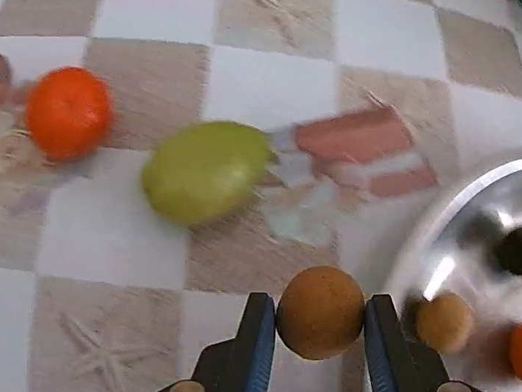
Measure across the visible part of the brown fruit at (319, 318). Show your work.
True span ≈ 2.7 cm
Edge pixels: (316, 360), (325, 265)
Apparent span = √((325 - 316)² + (360 - 265)²) = 95 px
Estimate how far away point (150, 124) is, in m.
0.203
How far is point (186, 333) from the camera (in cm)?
17.5
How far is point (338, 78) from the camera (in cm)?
23.5
